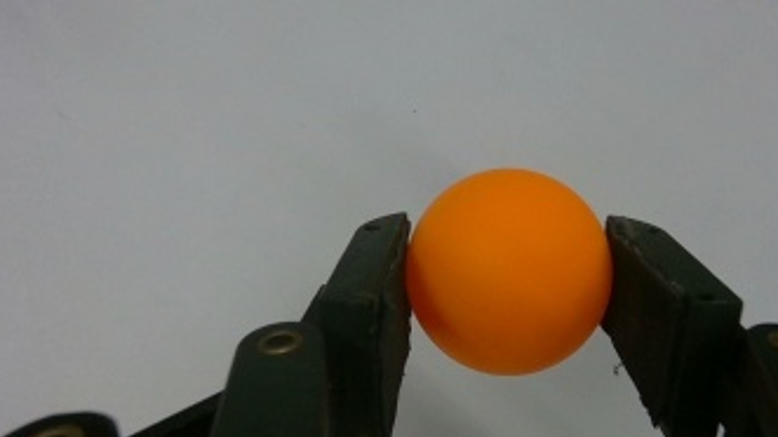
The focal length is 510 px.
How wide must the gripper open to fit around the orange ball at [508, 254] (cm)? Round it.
4
